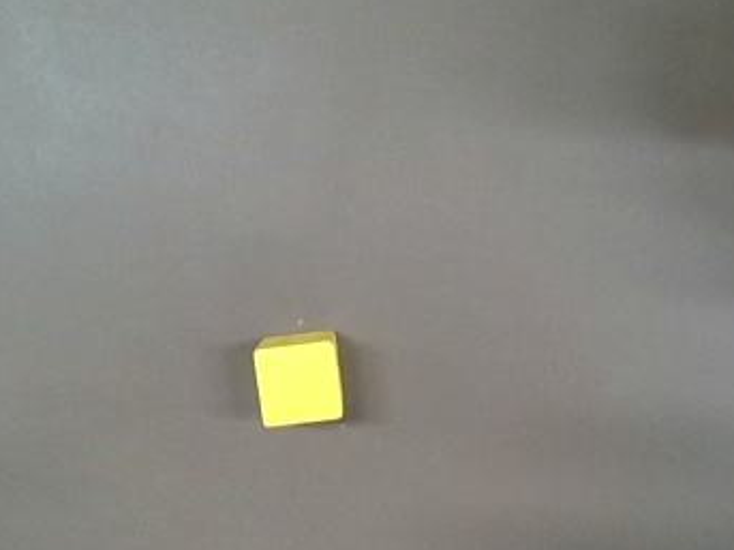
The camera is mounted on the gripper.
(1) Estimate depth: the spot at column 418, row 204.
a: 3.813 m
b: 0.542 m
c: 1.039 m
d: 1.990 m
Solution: b
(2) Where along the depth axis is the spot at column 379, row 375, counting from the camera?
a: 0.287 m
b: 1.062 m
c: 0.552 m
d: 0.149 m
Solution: c
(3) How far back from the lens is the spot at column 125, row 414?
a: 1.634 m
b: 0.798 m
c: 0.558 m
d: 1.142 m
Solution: c
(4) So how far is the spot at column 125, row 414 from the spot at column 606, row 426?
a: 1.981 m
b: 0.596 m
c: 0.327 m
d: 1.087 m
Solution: c
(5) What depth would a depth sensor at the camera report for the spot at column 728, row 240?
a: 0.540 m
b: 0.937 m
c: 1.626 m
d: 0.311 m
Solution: a
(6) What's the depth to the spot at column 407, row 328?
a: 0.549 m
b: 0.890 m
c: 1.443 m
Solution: a
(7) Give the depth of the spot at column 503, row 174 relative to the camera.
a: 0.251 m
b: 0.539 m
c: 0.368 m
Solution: b
